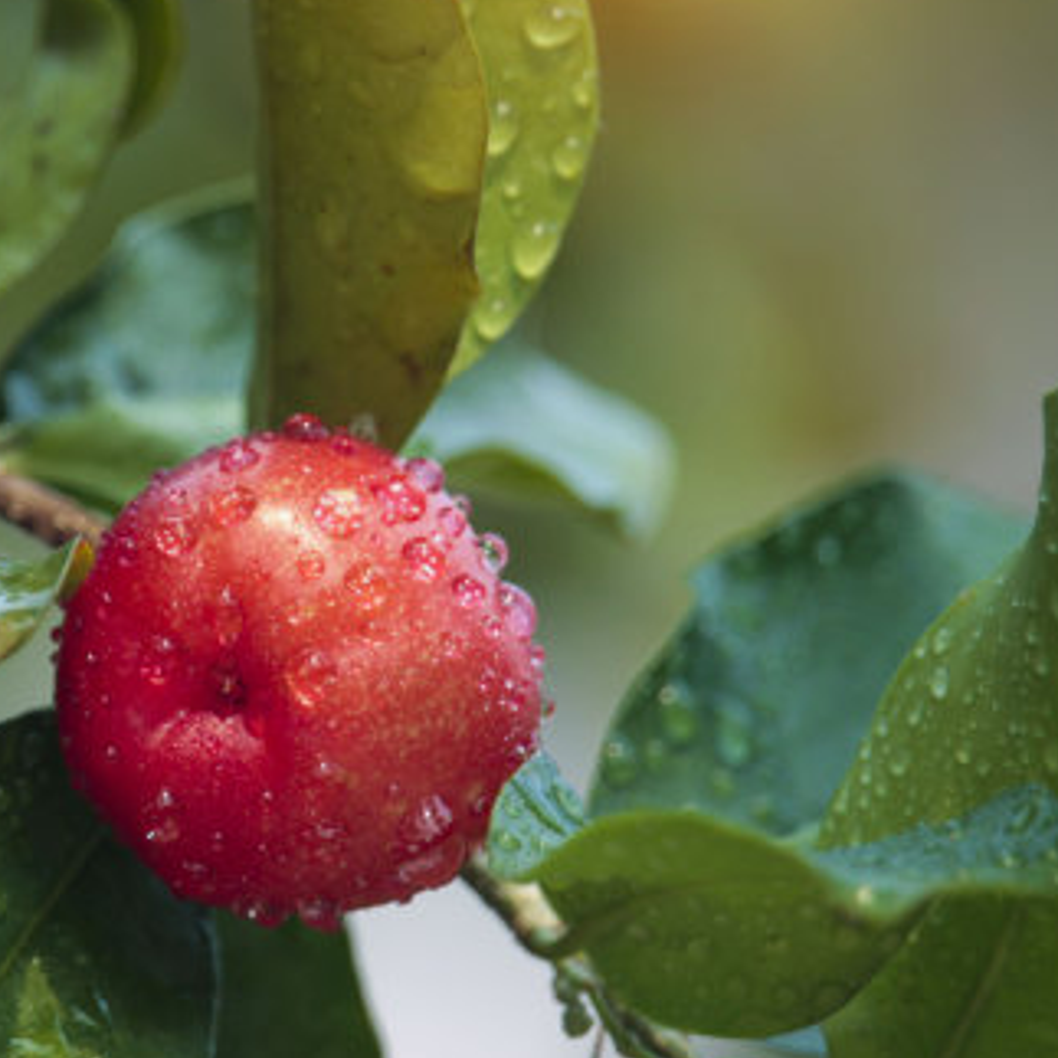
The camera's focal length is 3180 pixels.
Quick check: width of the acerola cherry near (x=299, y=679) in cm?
2.1 centimetres
